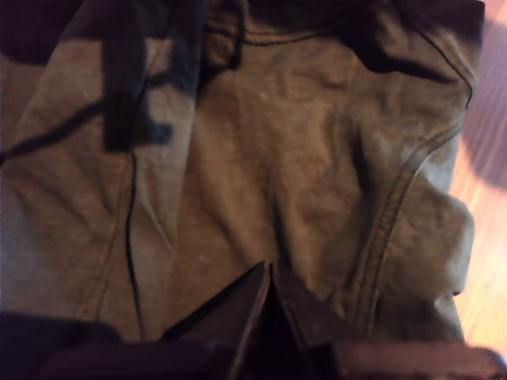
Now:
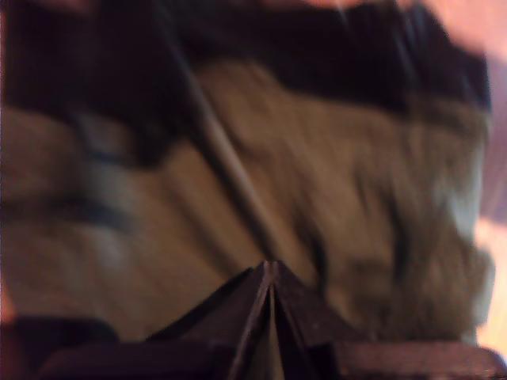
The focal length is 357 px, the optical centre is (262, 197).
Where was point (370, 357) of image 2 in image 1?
on the gripper
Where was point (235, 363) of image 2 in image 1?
on the gripper
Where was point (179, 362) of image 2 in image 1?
on the gripper
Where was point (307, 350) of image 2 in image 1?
on the gripper
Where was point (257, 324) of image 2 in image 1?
on the gripper
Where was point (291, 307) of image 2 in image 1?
on the gripper
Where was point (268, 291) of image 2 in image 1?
on the gripper
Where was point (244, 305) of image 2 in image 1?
on the gripper
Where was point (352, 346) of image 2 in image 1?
on the gripper
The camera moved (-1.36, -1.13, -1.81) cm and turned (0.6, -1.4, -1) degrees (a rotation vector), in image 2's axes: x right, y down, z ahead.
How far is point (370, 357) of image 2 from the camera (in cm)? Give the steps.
In image 1: it moves with the camera, so can't triangulate
Estimated depth: about 5.4 cm
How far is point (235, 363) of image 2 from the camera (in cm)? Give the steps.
In image 1: it moves with the camera, so can't triangulate
Estimated depth: about 7.3 cm
